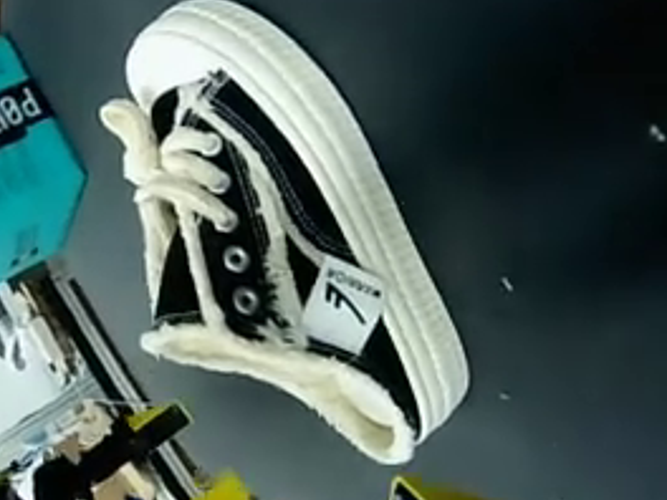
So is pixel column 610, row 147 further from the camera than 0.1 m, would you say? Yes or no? Yes.
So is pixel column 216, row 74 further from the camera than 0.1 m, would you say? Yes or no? Yes.
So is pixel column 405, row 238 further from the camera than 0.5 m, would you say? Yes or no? No.
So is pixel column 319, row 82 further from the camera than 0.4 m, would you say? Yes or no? No.
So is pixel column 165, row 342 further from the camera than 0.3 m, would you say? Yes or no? No.
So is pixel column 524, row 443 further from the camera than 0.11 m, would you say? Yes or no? Yes.
